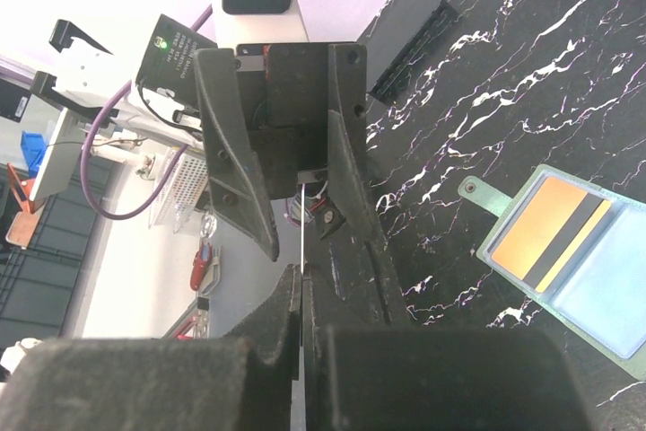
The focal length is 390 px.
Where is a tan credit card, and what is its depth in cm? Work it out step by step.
Pixel: (563, 211)
Edges: (516, 275), (581, 188)
Size in the image = √((581 - 516)² + (275 - 188)²) = 109 px
Actual size ≈ 8.5 cm
Depth = focal length × actual size / size in the image = 390 × 8.5 / 109 = 30.4 cm
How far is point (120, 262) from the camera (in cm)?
226.9
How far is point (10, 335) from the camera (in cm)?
188.9
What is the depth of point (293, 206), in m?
0.722
